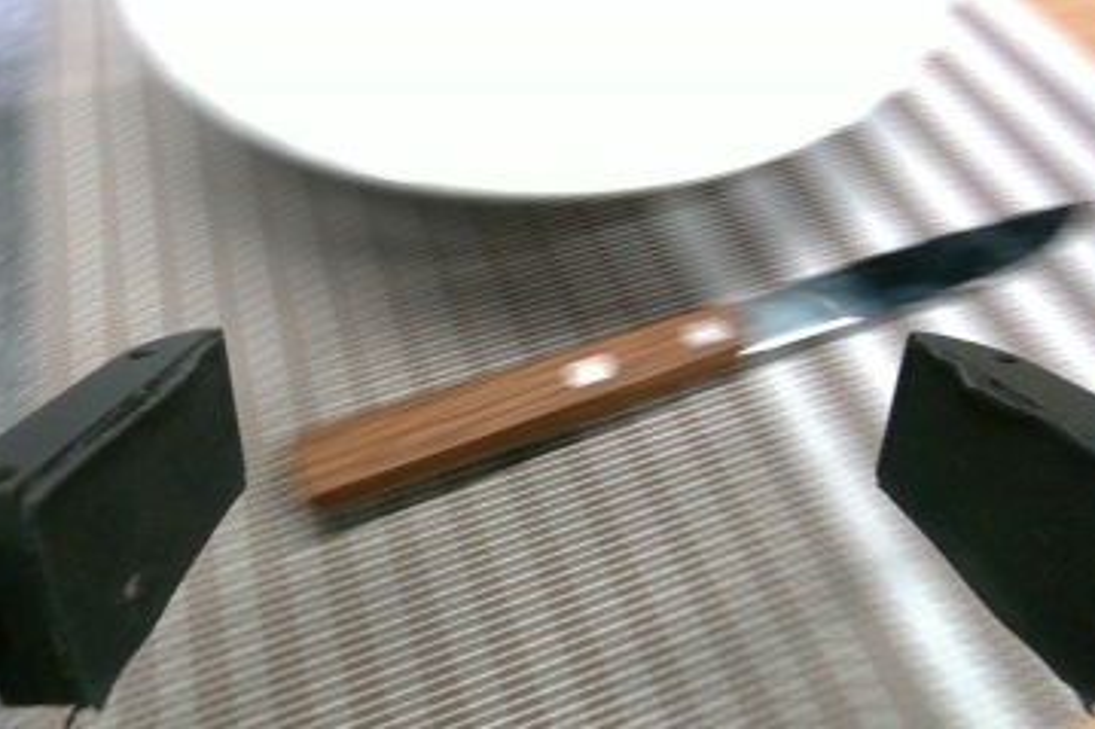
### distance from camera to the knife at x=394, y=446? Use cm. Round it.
13cm

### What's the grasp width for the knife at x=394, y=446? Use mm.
14mm

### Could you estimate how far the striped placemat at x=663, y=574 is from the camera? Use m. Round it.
0.13m

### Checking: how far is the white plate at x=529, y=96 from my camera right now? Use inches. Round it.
7in

